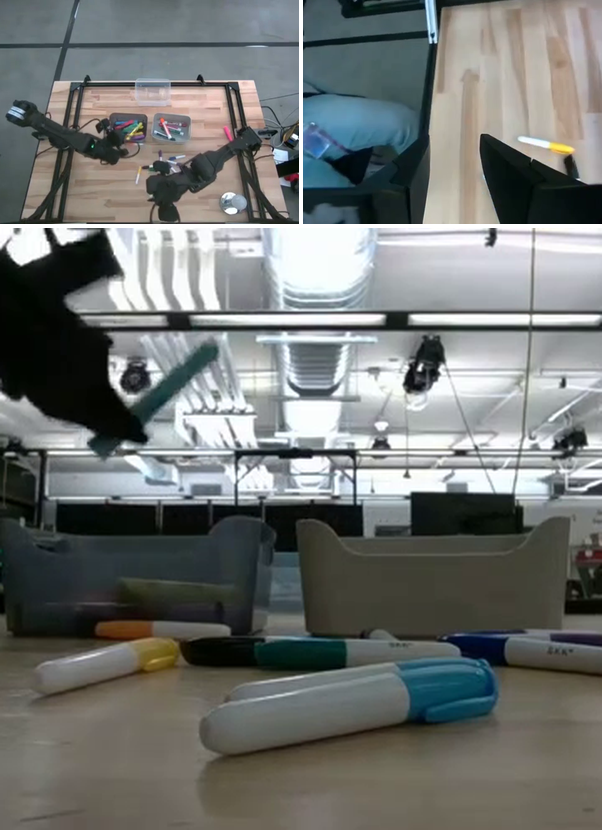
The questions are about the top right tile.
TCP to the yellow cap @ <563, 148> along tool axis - 19.1 cm.
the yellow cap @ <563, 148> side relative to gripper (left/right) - Right.
